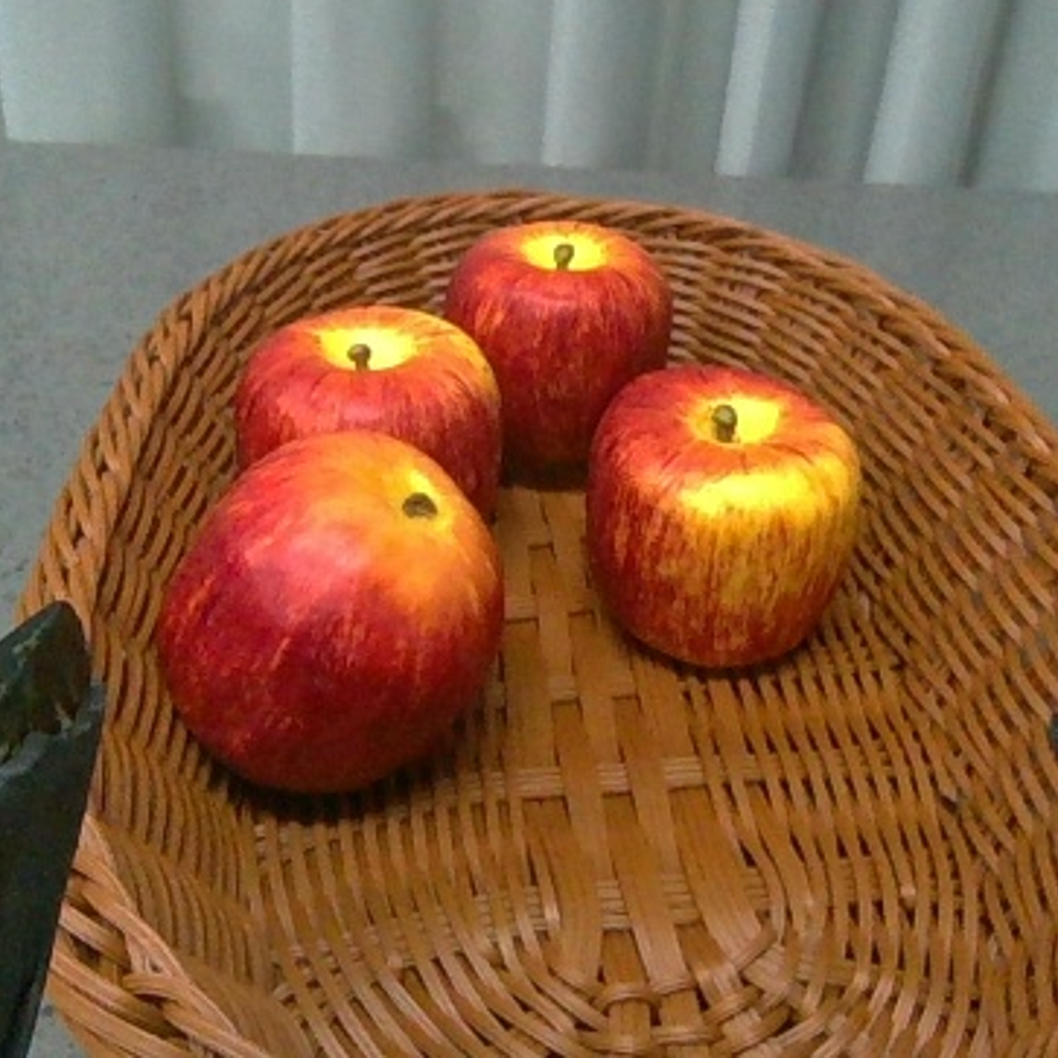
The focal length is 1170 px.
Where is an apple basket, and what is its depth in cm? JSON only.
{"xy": [817, 852], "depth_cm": 24.9}
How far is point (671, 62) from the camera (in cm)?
66.3
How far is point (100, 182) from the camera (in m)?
0.614
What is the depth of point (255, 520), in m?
0.230
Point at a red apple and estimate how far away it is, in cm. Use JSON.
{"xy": [389, 371], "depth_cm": 29.5}
